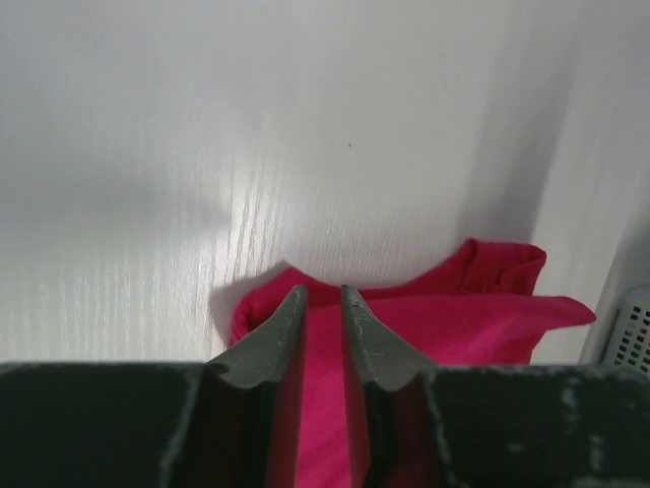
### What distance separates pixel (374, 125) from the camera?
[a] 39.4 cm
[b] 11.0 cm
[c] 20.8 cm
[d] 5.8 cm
[c]

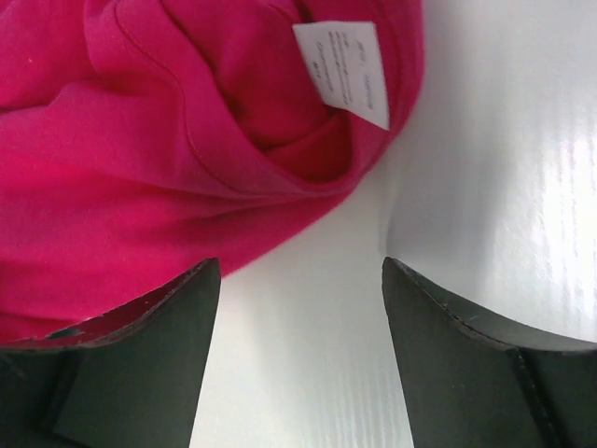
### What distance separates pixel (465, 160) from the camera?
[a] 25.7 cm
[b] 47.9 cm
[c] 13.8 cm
[c]

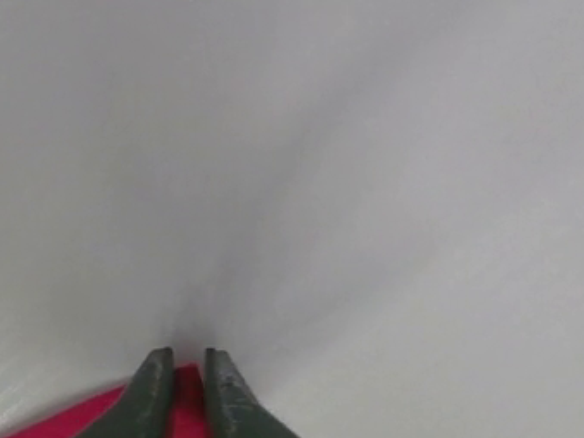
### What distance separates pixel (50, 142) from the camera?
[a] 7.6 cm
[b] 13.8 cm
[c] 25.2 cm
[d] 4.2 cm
[b]

